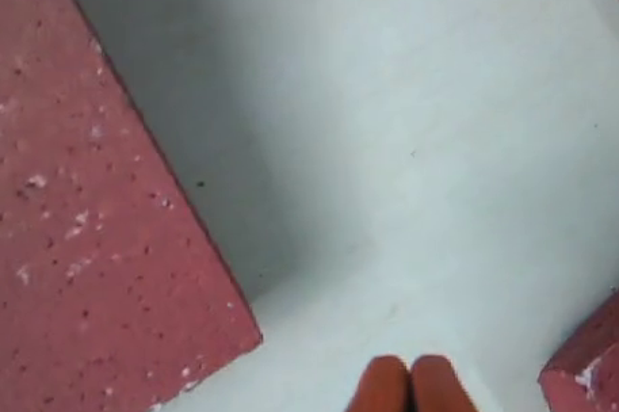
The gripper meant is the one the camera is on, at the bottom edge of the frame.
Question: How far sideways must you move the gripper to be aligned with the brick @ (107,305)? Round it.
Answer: 8 centimeters to the left, roughly.

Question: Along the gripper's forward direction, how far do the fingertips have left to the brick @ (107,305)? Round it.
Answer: Roughly 5 centimeters ahead of the tips.

